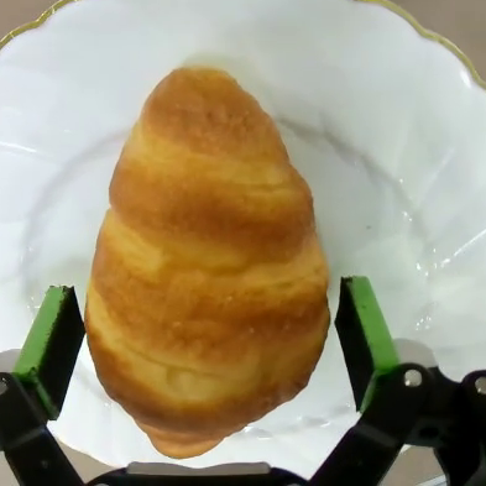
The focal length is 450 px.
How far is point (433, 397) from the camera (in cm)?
8.9
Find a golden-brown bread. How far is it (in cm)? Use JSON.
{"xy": [204, 265], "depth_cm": 9.6}
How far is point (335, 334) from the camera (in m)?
0.146
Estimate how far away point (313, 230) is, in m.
0.108
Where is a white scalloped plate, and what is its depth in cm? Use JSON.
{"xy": [421, 177], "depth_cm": 11.1}
